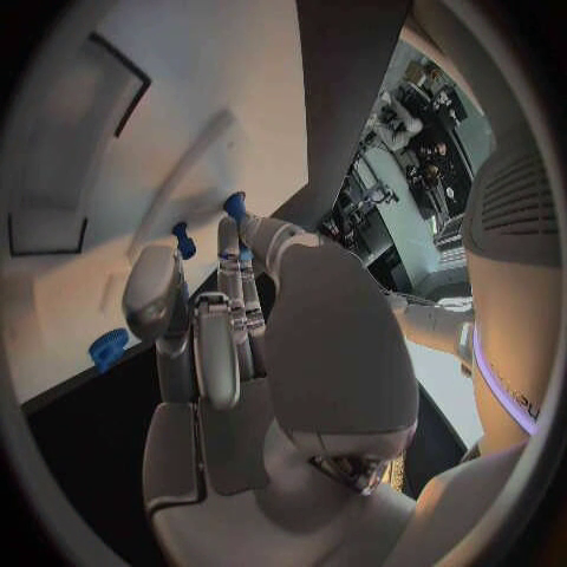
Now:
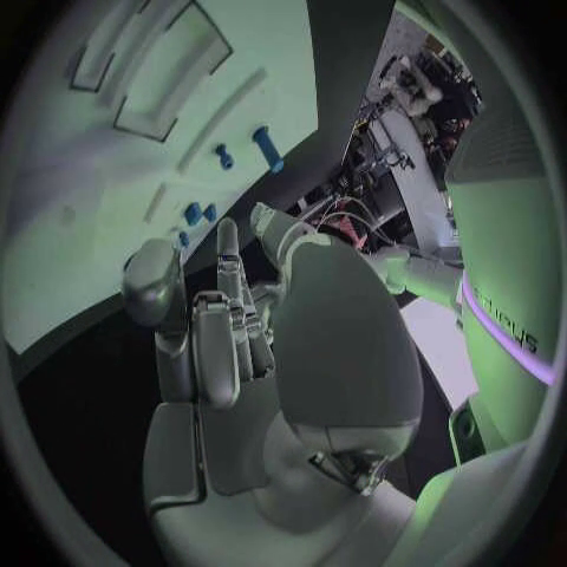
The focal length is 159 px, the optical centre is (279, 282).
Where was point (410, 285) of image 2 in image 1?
[410, 331]
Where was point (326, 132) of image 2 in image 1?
[317, 182]
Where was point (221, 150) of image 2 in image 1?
[180, 230]
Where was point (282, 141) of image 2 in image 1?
[263, 205]
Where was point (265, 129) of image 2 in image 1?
[239, 195]
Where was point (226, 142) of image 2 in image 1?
[185, 219]
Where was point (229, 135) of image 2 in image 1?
[188, 210]
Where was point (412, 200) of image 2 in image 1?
[399, 232]
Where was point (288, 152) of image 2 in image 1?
[273, 212]
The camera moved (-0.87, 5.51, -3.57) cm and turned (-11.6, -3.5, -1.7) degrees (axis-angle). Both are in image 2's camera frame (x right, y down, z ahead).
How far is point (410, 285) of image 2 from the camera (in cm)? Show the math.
Match in image 1: (410, 331)
Lens distortion: too large to triangulate
Depth ≈ 37.9 cm
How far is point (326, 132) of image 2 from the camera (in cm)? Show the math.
Match in image 1: (317, 182)
Lens distortion: too large to triangulate
Depth ≈ 24.9 cm
